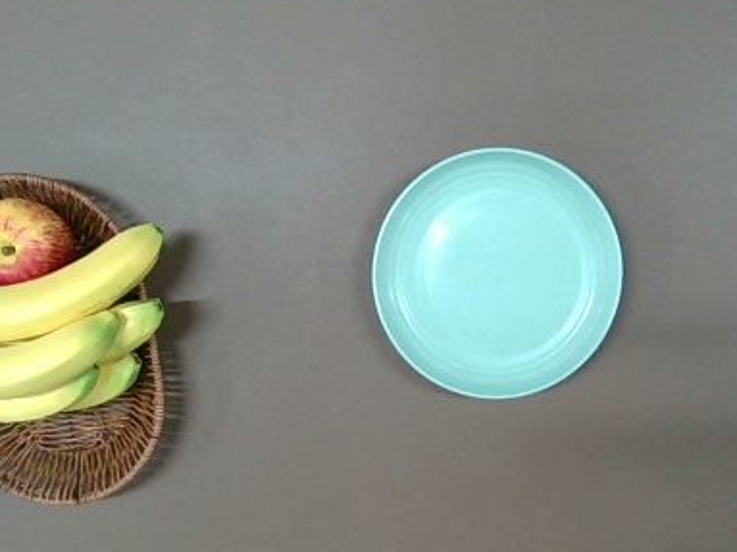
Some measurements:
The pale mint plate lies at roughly 61.2cm from the camera.
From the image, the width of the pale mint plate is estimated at 20.0cm.
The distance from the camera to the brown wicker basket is 66.3cm.
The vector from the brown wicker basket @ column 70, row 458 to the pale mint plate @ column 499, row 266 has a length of 41.5cm.
